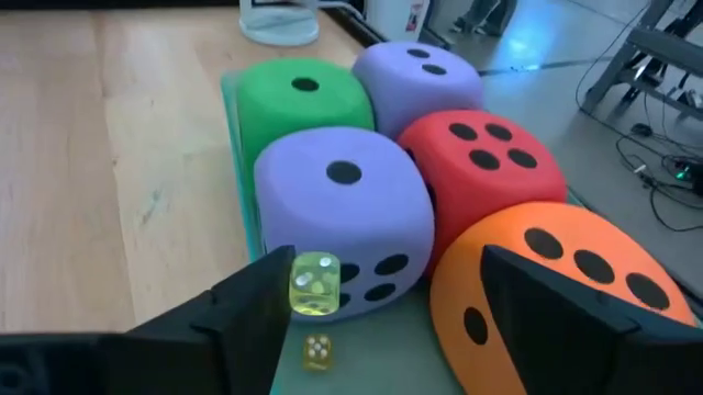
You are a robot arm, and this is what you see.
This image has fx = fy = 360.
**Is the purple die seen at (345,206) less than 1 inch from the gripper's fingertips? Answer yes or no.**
no

